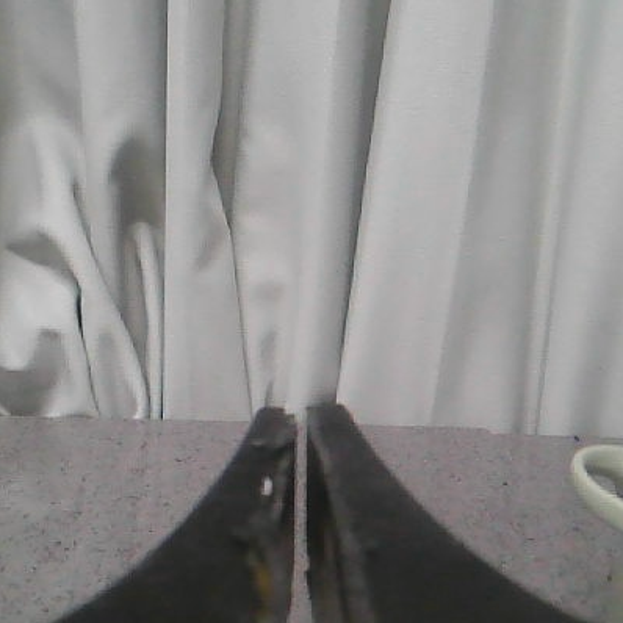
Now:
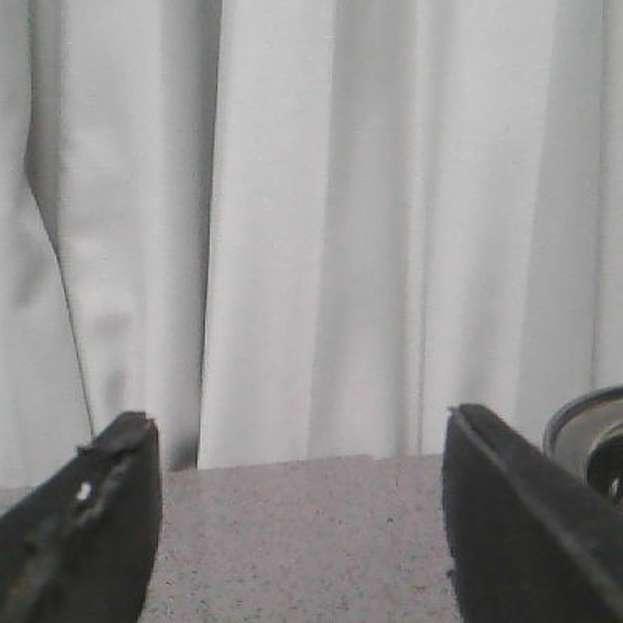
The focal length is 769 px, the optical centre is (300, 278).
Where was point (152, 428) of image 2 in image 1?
on the gripper
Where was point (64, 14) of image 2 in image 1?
[254, 25]
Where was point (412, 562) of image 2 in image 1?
[522, 519]
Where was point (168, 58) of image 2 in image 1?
[339, 66]
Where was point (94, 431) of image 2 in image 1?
[249, 382]
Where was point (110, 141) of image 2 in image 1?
[282, 134]
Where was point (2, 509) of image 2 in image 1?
[173, 436]
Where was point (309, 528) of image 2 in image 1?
[430, 481]
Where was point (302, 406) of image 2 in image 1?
[430, 378]
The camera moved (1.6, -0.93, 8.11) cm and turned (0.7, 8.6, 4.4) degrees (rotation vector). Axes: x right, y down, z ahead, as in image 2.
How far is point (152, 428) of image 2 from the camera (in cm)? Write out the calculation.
Match in image 1: it moves with the camera, so can't triangulate
Depth ≈ 10.7 cm
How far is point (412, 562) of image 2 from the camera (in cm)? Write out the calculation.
Match in image 1: (522, 519)
Lens distortion: small
With the camera's turn undone = (522, 519) rotated by (-0.7, -8.6, -4.4) degrees = (419, 508)
Parallax in y = 508 - 562 = -54 px
Pixels from centre = 508 - 278 = 230 px
Depth = (focal length * move down - pixels from centre * move ahead) / parallax = (769 * (-0.93) - 230 * 8.11) / (-54) = (-715.17 - 1865.3) / (-54) = -2580.47 / (-54) = 47.8 cm
